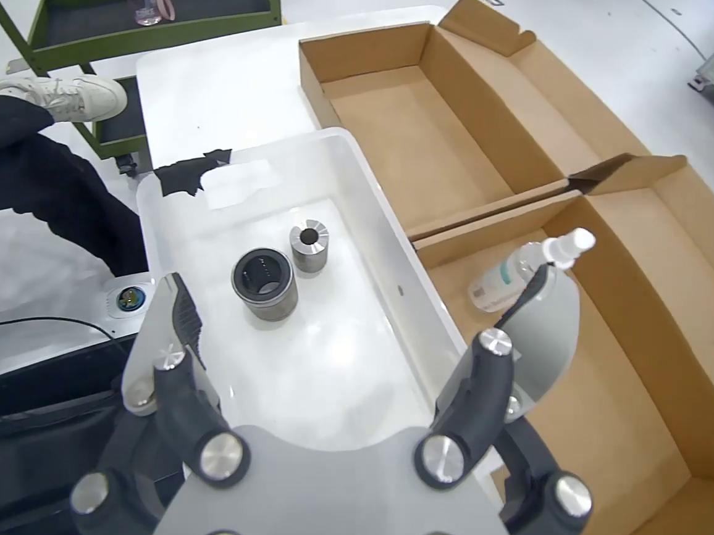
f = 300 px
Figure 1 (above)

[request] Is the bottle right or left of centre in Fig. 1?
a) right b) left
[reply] a) right
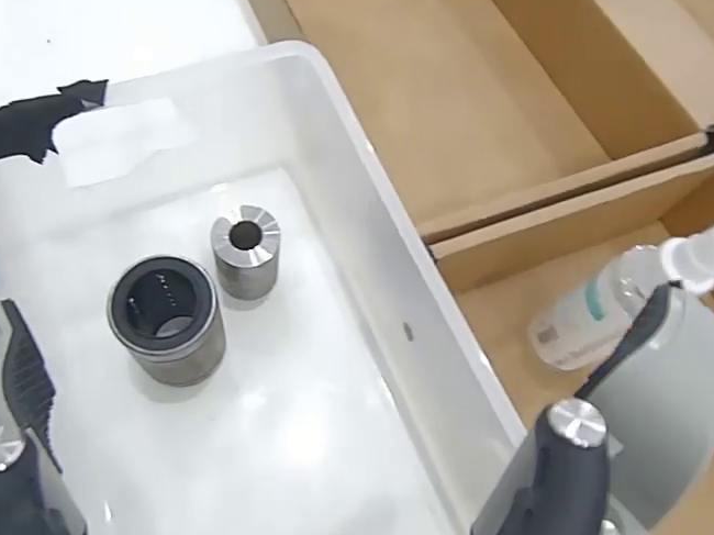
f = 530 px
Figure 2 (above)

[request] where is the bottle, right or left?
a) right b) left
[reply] a) right
